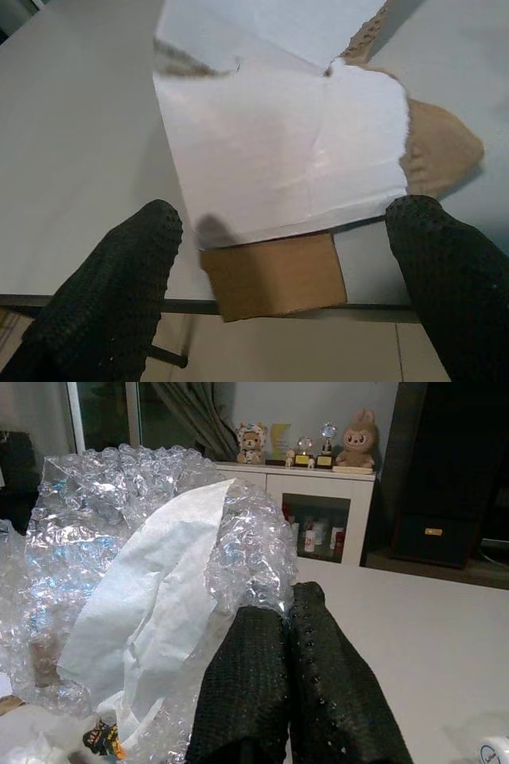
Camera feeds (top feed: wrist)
> How much more distant from the viewpoint is the spot at pixel 279,101 than the spot at pixel 105,270 (centimetres)? Tell me briefly.
Looks like 5.7 centimeters.
> Give me the depth of the torn white-and-brown cardboard packaging @ 282,164. Answer in centimetres. Tell me briefly.
Around 11.3 centimeters.
> 4.3 centimeters: is the spot at pixel 436,151 farther than that from the camera? Answer yes or no.
Yes
